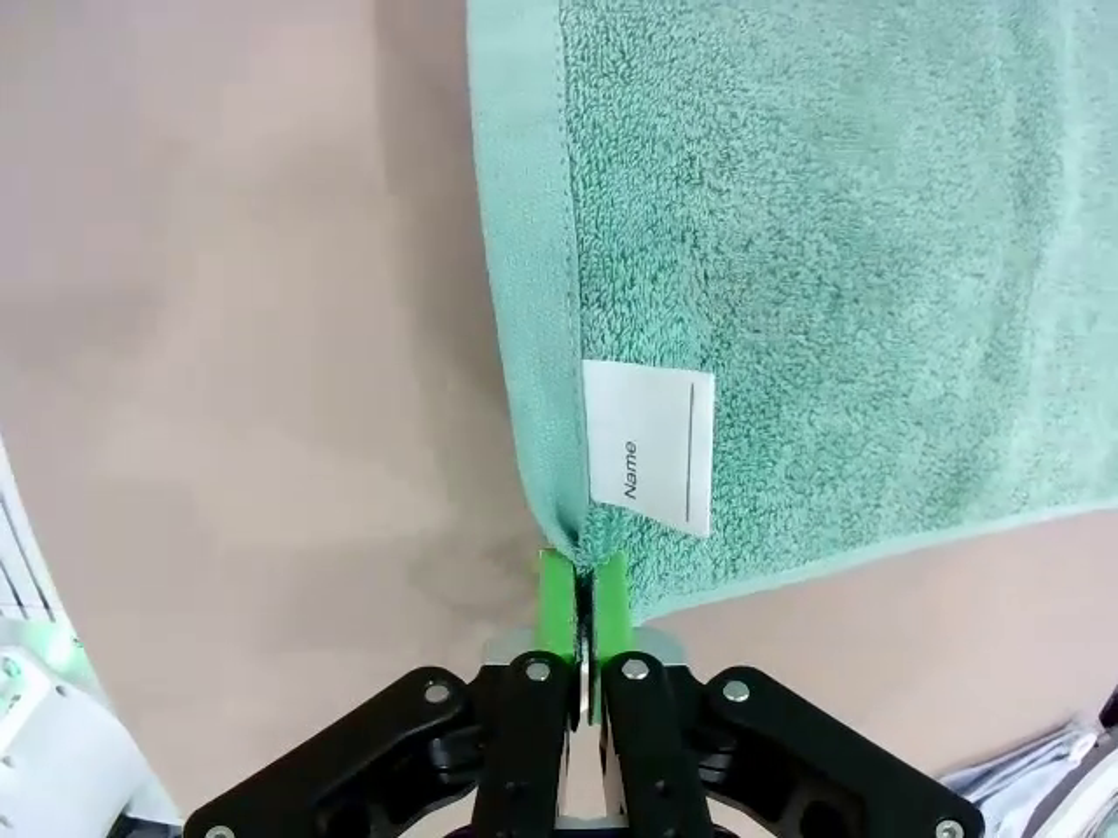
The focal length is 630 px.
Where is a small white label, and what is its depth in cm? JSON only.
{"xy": [648, 447], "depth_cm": 13.6}
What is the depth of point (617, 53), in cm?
12.0
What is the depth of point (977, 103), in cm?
12.8
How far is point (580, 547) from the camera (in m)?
0.142
